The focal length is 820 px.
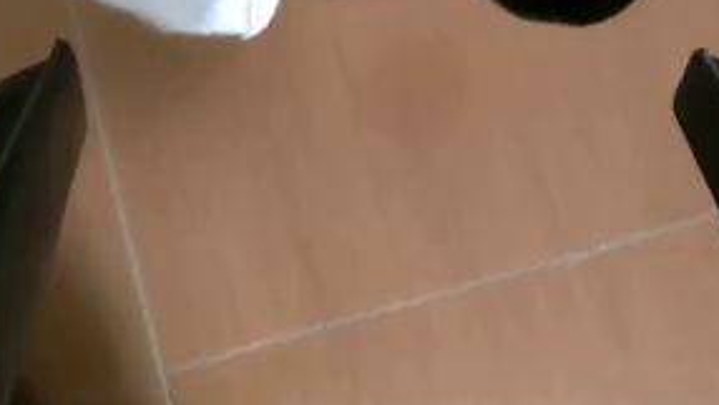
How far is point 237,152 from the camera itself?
75.3 centimetres

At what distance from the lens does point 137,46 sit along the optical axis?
75.1cm

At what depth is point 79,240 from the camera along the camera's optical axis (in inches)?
29.39

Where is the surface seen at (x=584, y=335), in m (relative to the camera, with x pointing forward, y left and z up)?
(0.771, -0.203, -0.119)

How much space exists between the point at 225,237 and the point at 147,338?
0.372ft

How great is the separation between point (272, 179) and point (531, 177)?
23.8 centimetres

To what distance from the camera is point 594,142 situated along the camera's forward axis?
0.77 meters

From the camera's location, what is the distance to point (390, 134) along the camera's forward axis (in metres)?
0.76

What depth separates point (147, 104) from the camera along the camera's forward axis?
29.54 inches

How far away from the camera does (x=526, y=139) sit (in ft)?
2.52

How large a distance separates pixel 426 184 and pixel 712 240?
27.1cm

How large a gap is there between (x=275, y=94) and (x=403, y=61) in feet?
0.40

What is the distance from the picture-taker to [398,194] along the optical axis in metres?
0.76

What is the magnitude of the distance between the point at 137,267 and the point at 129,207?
0.06 meters

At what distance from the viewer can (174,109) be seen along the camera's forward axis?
751 mm

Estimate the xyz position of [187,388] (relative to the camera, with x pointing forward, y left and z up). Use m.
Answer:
(0.749, 0.155, -0.165)

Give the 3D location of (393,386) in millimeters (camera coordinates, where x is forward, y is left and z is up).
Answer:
(759, -29, -163)

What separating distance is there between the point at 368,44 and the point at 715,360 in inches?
16.87
